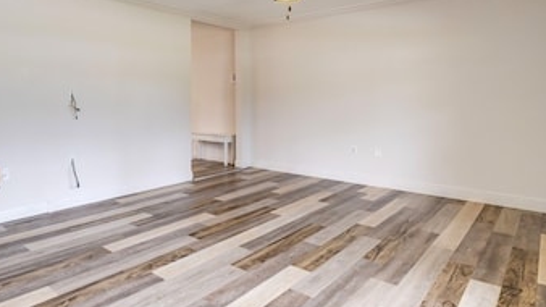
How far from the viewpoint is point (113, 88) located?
14.3 ft

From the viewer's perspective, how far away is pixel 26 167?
3.56 metres

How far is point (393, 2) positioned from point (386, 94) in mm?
1186

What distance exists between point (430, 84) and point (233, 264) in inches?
140

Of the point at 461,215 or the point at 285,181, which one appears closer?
the point at 461,215

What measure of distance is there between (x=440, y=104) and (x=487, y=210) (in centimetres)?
128

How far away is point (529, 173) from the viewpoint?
4876 mm

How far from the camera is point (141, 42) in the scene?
464 centimetres

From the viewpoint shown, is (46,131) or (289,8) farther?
(289,8)

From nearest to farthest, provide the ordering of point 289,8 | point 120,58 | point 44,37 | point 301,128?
point 44,37
point 120,58
point 289,8
point 301,128

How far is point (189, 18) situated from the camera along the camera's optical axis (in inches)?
210

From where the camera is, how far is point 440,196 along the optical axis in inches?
208

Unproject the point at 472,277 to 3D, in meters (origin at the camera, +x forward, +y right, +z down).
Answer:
(3.08, 1.26, 0.78)

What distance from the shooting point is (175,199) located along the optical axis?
4.55m

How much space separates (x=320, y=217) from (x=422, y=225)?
2.96 feet

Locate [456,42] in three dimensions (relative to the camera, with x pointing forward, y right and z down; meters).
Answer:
(5.00, 2.08, -1.36)

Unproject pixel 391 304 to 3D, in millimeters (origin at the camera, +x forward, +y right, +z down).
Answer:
(2615, 639, 852)

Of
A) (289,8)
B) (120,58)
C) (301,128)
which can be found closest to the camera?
(120,58)

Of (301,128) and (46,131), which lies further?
(301,128)

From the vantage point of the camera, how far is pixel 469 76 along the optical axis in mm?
4987

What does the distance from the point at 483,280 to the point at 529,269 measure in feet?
1.56

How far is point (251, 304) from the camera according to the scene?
243 cm

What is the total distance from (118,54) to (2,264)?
106 inches
